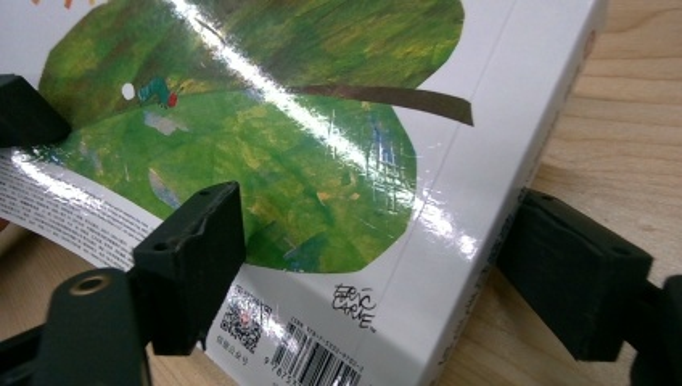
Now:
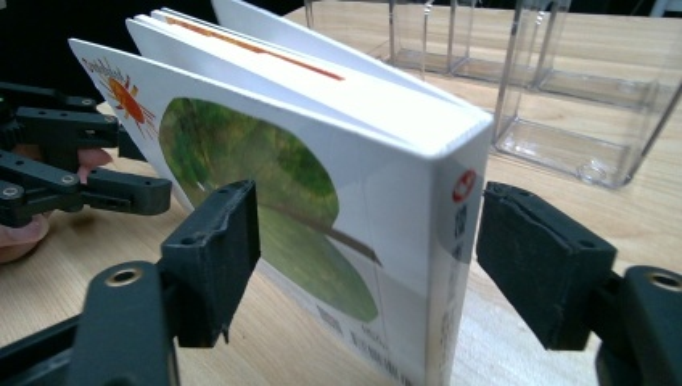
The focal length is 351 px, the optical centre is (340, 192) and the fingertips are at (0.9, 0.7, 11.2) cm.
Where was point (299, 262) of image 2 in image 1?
[282, 185]
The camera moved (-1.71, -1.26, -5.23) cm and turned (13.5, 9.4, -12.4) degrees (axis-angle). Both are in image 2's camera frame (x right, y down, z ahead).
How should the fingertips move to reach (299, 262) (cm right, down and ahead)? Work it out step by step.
Match in image 1: (282, 185)
Lens distortion: small
Without the rotation = (282, 185) rotated by (-13.5, -9.4, 12.4) degrees = (213, 250)
Disparity in x = 213 - 299 = -86 px
Pixels from centre = 213 - 340 = -127 px
Depth = (focal length · move right - pixels from centre · move ahead) / disparity = (351 · (-1.71) - (-127) · (-5.23)) / (-86) = (-600.21 - 664.21) / (-86) = -1264.42 / (-86) = 14.7 cm
Right of the camera = (x - centre x) · depth / focal length = (299 - 340) · 14.7 / 351 = -1.7 cm
Down from the camera = (y - centre y) · depth / focal length = (262 - 192) · 14.7 / 351 = 2.9 cm
From the fingertips = (right, down, depth) - fingertips = (-1.7, 2.9, 14.7) - (0.9, 0.7, 11.2) = (-2.6, 2.2, 3.5) cm
Between the fingers? no
